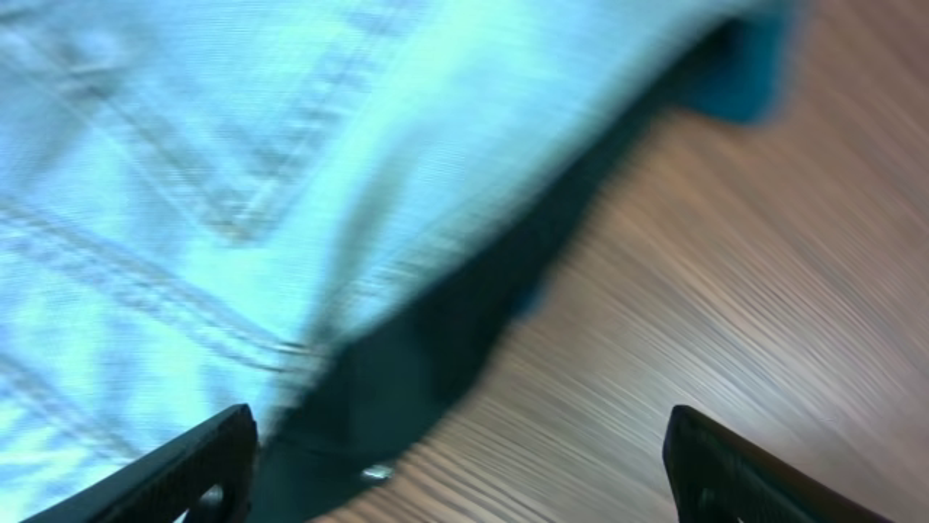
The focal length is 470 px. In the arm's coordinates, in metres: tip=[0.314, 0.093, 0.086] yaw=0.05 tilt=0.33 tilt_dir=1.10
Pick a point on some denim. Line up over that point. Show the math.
Denim: pixel (272, 154)
Where the gripper would land: (429, 329)
Gap right in the picture ≈ -0.050 m
Gap up in the picture ≈ 0.059 m
Picture right, in the arm's axes = (cos(yaw), sin(yaw)) = (cos(0.05), sin(0.05)) = (0.999, 0.050)
Picture up, in the arm's axes = (-sin(yaw), cos(yaw)) = (-0.050, 0.999)
Move = gap right · picture right + gap up · picture up = -0.050 · (0.999, 0.050) + 0.059 · (-0.050, 0.999) = (-0.053, 0.056) m
Goal = tip + move = (0.314, 0.093) + (-0.053, 0.056) = (0.261, 0.149) m
Distance to move = √((-0.053)² + 0.056²) = 0.077 m
Lined up already (within 0.02 m)? 0.077 ≥ 0.02, so no
